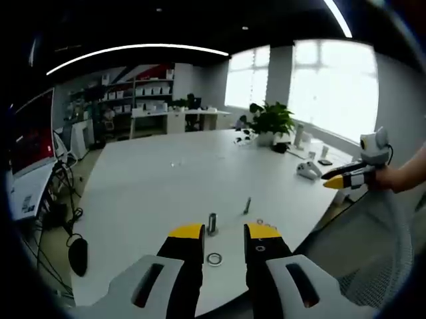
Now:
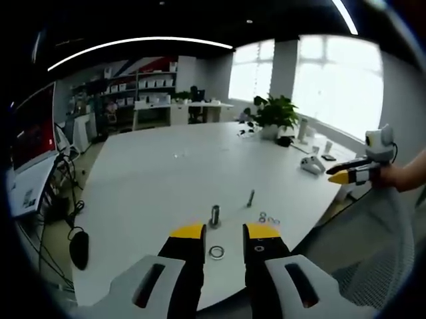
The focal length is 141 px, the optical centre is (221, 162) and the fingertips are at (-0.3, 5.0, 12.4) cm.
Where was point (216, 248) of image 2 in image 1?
[214, 255]
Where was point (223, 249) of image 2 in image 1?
[221, 256]
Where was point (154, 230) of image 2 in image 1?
[152, 237]
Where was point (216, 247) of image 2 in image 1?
[214, 254]
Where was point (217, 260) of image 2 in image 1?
[215, 267]
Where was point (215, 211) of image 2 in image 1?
[212, 219]
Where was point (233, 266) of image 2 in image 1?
[232, 272]
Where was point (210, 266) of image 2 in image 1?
[208, 272]
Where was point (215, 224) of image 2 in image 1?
[213, 232]
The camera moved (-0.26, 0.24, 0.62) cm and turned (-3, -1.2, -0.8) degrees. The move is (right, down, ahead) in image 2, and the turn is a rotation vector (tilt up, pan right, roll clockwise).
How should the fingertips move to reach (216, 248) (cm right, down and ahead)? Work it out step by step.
Same point in image 1: (214, 255)
Lens distortion: too large to triangulate
Depth by eye: about 27.9 cm
Right of the camera: about -1.1 cm
Down from the camera: about 19.7 cm
From the fingertips = (right, down, depth) - fingertips = (-1.1, 19.7, 27.9) - (-0.3, 5.0, 12.4) = (-0.8, 14.7, 15.5) cm
Between the fingers? no
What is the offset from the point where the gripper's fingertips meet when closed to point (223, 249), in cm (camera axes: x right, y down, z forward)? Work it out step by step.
Same point in image 1: (221, 256)
Lens distortion: too large to triangulate
Depth by eye: about 27.9 cm
Right of the camera: about 0.5 cm
Down from the camera: about 20.1 cm
From the fingertips = (right, down, depth) - fingertips = (0.5, 20.1, 27.9) - (-0.3, 5.0, 12.4) = (0.8, 15.1, 15.5) cm
Between the fingers? no
